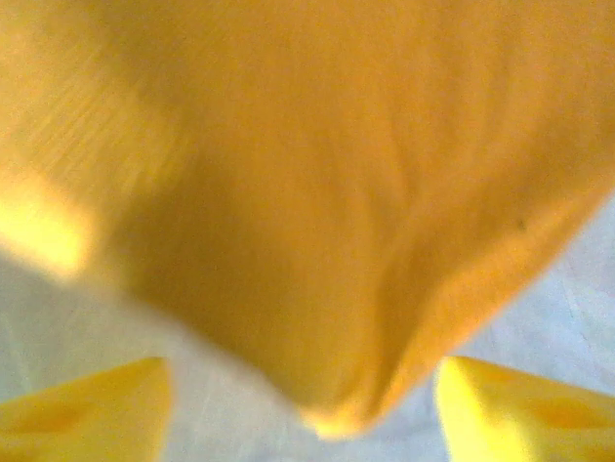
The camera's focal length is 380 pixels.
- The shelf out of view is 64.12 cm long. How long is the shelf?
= The shelf is 64.12 cm long.
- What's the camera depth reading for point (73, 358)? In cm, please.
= 8.8
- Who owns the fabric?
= I can't tell from the photo who owns it.
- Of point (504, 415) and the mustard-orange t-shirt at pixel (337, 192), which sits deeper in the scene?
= mustard-orange t-shirt at pixel (337, 192)
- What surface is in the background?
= A pale, whitish-grey surface
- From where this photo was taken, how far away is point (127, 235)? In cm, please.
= 8.6
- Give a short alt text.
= Close-up of cloth above two gripper fingers
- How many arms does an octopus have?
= Eight
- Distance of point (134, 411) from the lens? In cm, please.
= 7.0
